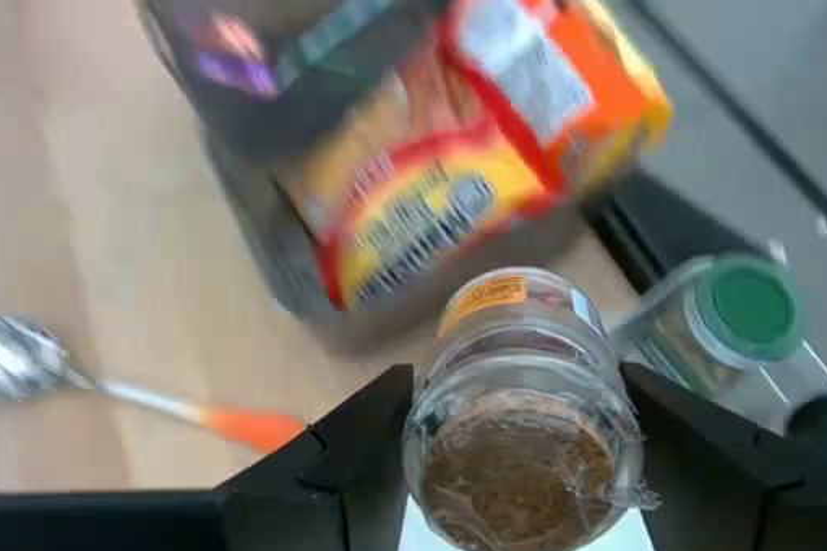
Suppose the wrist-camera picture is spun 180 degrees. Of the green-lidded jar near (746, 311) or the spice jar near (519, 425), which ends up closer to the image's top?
the spice jar
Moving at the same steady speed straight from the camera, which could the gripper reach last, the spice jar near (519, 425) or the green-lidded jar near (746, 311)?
the green-lidded jar
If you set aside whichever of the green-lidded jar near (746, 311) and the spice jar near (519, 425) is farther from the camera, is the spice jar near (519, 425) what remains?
yes
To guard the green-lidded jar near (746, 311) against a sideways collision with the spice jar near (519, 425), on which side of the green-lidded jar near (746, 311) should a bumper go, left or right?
left
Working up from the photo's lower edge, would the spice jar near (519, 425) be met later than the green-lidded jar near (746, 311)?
no
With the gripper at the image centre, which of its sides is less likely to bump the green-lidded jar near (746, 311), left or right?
left
